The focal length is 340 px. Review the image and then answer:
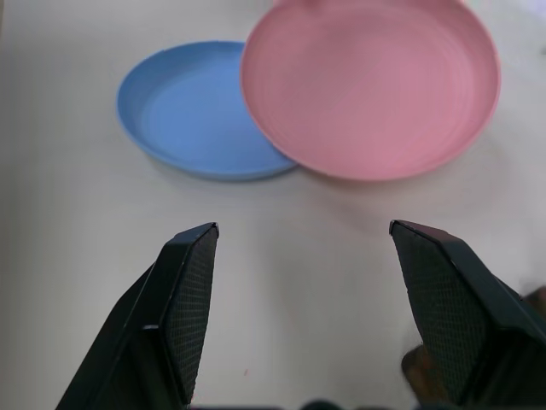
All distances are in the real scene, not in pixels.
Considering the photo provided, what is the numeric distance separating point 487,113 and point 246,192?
0.19 m

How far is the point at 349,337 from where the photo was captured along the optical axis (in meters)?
0.19

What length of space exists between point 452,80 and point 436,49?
0.103 feet

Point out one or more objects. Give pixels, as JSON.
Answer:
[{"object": "pink plate", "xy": [372, 86]}]

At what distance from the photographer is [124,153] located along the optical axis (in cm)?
26.2

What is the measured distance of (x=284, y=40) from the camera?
0.28 meters

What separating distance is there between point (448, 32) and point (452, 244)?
26.9 cm

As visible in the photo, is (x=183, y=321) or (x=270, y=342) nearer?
(x=183, y=321)

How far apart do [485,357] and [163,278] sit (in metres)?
0.06

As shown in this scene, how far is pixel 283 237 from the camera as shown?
227mm

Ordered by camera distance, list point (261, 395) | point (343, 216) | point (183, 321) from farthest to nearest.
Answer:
point (343, 216), point (261, 395), point (183, 321)

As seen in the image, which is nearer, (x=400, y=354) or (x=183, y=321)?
(x=183, y=321)

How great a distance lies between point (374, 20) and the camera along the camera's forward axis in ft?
0.94

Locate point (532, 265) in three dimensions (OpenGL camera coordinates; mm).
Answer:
(186, -42, -235)

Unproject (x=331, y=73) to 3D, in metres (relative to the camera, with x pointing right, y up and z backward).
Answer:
(0.054, 0.112, -0.287)

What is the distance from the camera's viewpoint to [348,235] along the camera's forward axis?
235 millimetres

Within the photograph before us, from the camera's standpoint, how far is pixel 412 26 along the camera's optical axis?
28.2cm

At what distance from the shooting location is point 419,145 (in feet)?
0.85
